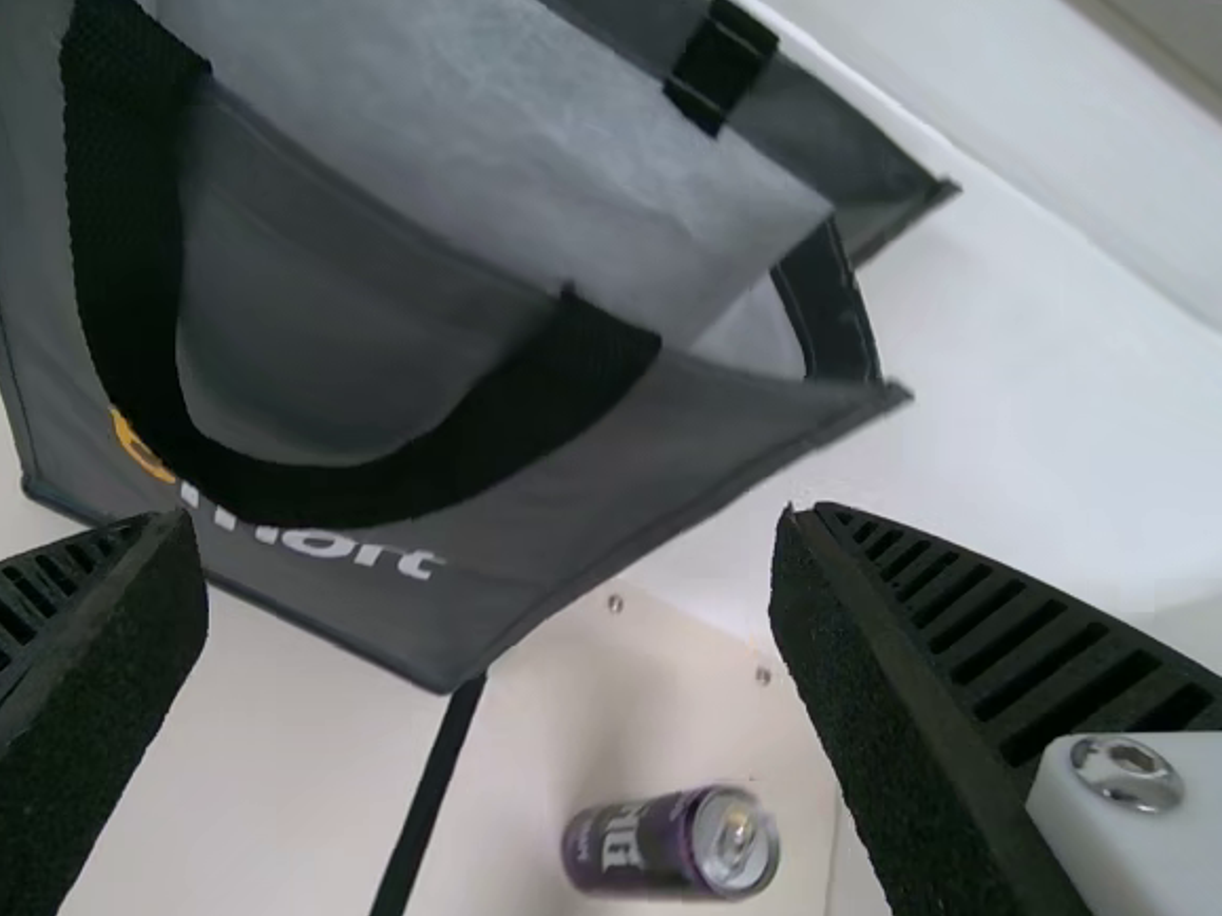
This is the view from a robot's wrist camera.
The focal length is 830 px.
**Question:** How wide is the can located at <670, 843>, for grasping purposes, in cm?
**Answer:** 6 cm

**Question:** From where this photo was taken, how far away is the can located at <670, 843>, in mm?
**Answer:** 431 mm

